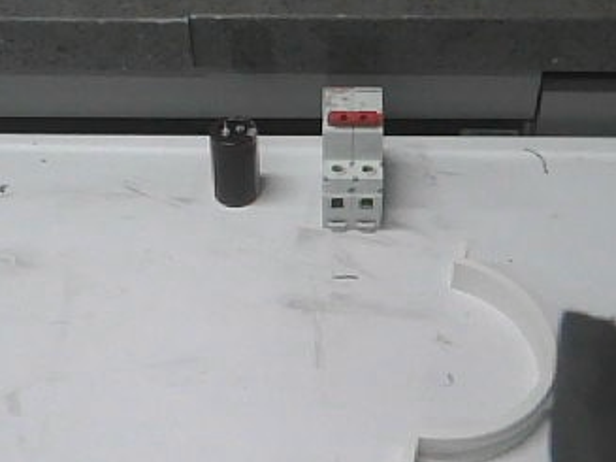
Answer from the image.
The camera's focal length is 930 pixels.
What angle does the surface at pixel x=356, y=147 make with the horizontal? 87 deg
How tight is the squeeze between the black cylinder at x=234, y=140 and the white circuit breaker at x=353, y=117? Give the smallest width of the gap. 4.1 cm
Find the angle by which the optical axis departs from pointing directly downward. 47 deg
